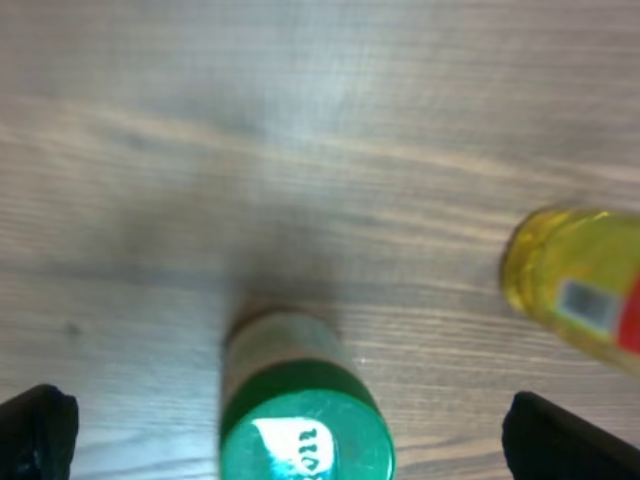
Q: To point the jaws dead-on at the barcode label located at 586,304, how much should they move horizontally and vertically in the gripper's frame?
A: 13.0 cm right, then 3.3 cm down.
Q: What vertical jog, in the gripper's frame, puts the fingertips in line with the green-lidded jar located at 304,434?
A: 5.1 cm down.
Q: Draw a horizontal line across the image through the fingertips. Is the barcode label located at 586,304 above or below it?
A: Above.
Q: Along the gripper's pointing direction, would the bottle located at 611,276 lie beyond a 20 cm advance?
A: No.
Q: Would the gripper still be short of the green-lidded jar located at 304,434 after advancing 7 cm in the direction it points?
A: No.
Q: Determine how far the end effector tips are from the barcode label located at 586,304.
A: Approx. 16.4 cm.
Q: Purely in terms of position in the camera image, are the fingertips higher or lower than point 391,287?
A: Lower.
